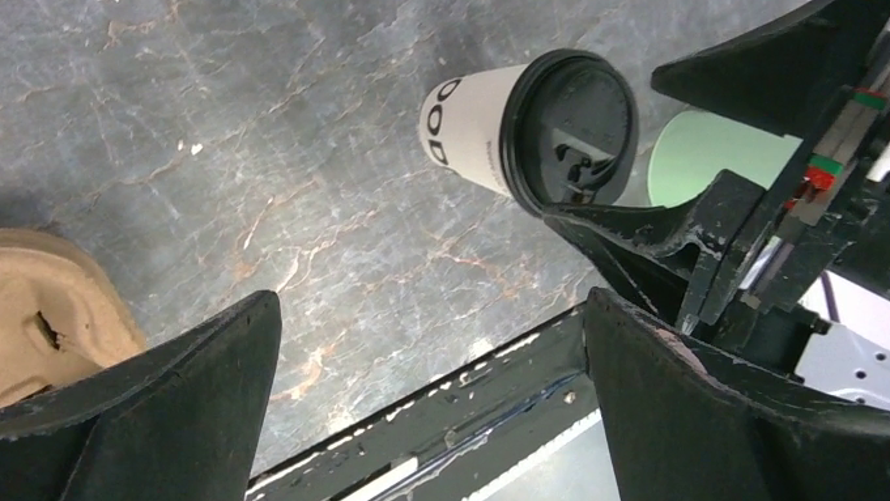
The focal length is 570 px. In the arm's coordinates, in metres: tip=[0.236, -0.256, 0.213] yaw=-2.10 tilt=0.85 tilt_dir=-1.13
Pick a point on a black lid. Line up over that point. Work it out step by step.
Black lid: pixel (569, 120)
Spot straight below the gripper: (238, 202)
Error right in the image ≈ 0.132 m
Error up in the image ≈ 0.044 m
Image right, in the arm's axes = (cos(yaw), sin(yaw)) = (cos(-2.10), sin(-2.10)) = (-0.505, -0.863)
Image up, in the arm's axes = (-sin(yaw), cos(yaw)) = (0.863, -0.505)
Move = error right · image right + error up · image up = 0.132 · (-0.505, -0.863) + 0.044 · (0.863, -0.505) = (-0.029, -0.136) m
Target = tip + move = (0.236, -0.256) + (-0.029, -0.136) = (0.207, -0.392) m
Length of the move = √((-0.029)² + (-0.136)²) = 0.139 m
Already lined up (within 0.02 m)? 0.139 ≥ 0.02, so no
